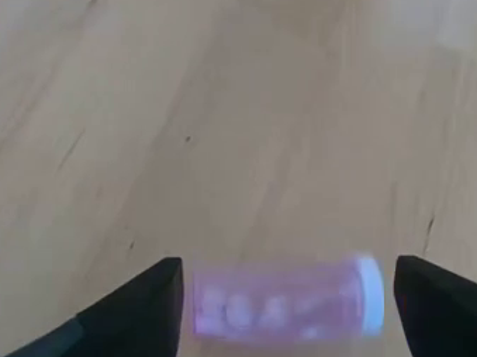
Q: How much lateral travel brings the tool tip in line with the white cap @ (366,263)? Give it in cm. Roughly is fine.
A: right 3 centimetres
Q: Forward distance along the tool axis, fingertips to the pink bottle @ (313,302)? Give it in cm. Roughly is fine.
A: roughly 5 centimetres
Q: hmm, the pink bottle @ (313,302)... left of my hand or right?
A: right
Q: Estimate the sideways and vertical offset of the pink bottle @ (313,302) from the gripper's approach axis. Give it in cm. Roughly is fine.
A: right 1 centimetre, down 3 centimetres
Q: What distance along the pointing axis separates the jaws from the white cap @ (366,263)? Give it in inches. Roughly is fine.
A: roughly 2 inches
